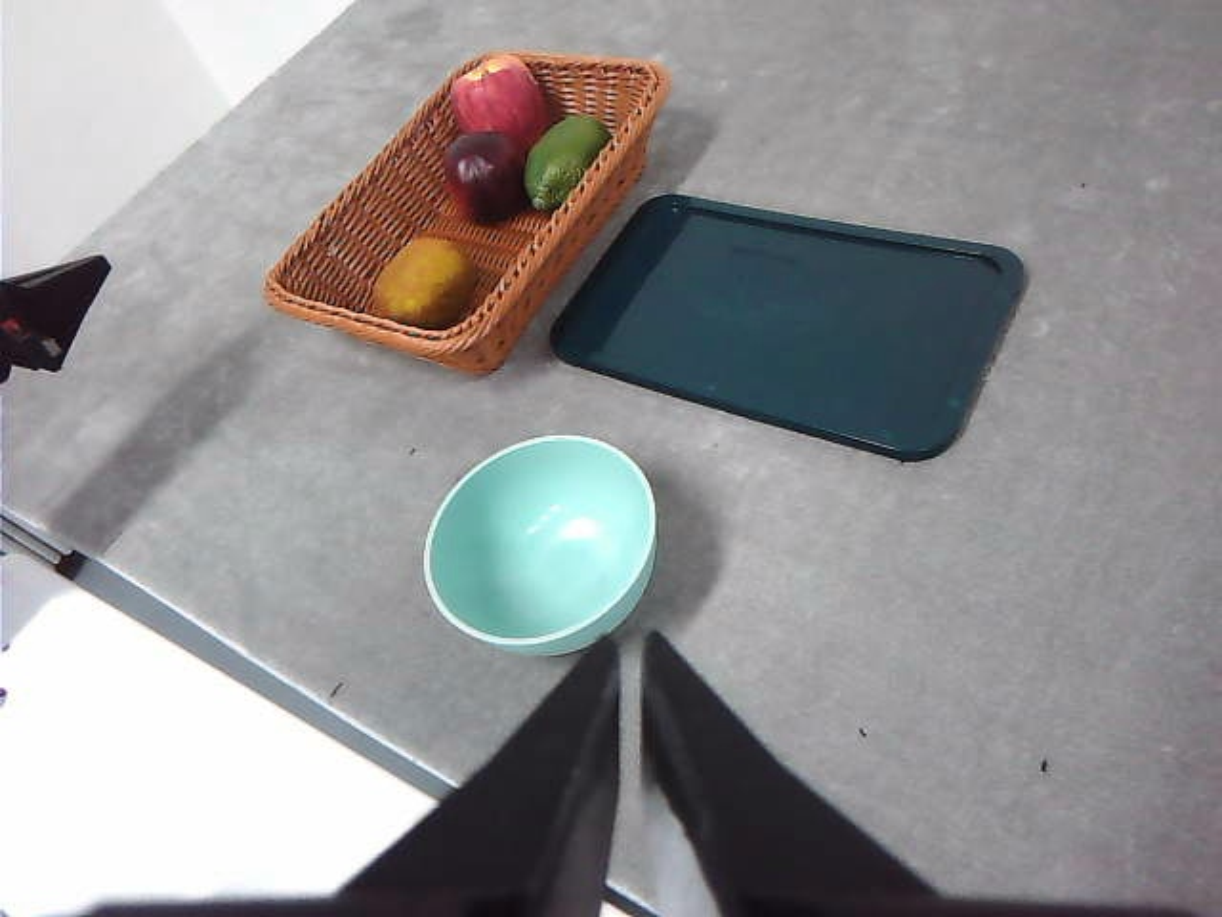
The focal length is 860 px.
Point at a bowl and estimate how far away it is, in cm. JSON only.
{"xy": [539, 545], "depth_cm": 48.2}
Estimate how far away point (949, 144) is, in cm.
60.1
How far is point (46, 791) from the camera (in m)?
0.47
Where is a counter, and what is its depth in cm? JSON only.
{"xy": [917, 575], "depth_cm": 42.5}
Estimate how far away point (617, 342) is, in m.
0.56
